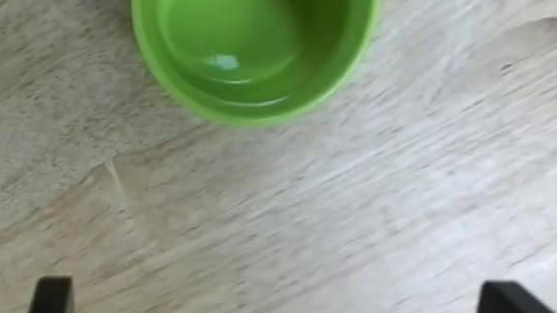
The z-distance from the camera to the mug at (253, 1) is 13.7 inches.
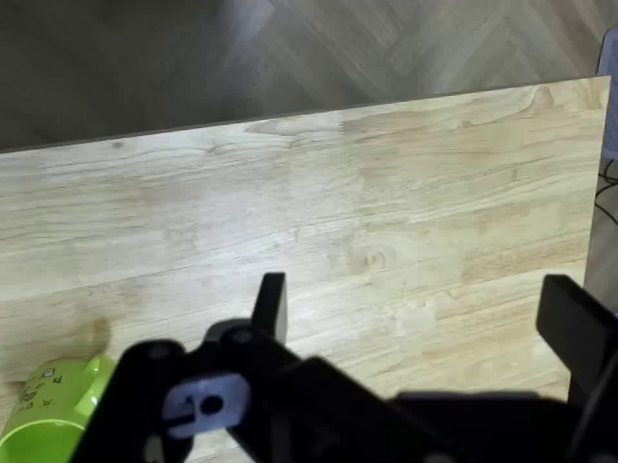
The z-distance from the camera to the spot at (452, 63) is 49.2 inches.
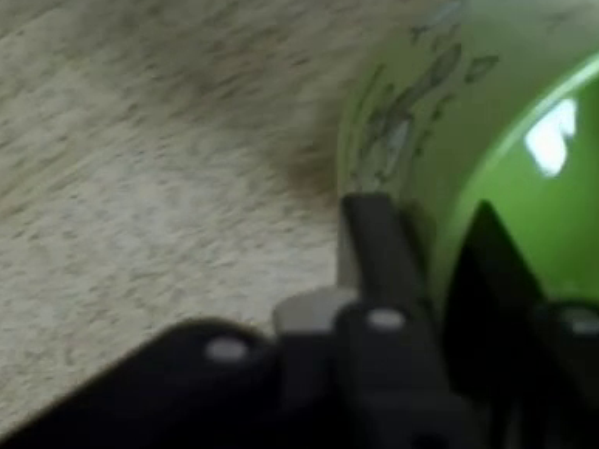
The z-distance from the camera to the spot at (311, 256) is 11.4 inches.
